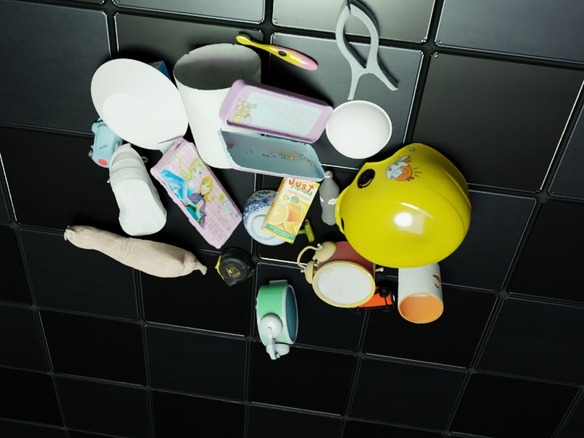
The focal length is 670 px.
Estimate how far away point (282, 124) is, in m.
1.005
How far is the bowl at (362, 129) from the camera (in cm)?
111.3
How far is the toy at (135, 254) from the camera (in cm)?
132.7
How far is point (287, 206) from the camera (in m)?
1.165
